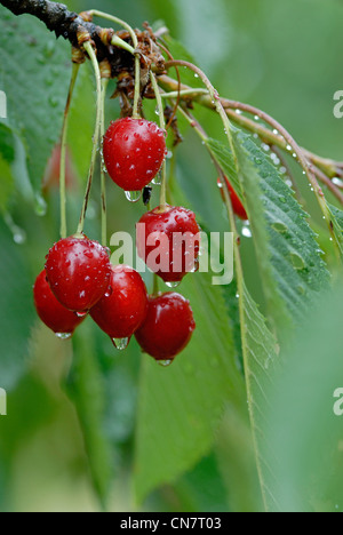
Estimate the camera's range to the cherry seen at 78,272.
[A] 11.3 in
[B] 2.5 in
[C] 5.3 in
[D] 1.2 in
[A] 11.3 in
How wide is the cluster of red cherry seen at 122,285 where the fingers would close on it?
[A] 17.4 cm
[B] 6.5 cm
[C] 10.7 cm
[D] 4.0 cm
[D] 4.0 cm
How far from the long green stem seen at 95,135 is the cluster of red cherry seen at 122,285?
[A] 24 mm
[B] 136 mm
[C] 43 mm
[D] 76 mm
[C] 43 mm
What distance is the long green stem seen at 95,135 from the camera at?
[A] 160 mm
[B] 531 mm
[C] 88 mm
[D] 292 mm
[D] 292 mm
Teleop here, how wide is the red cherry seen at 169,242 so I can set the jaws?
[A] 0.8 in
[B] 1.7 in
[A] 0.8 in
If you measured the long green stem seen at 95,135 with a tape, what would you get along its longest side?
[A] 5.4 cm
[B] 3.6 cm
[A] 5.4 cm
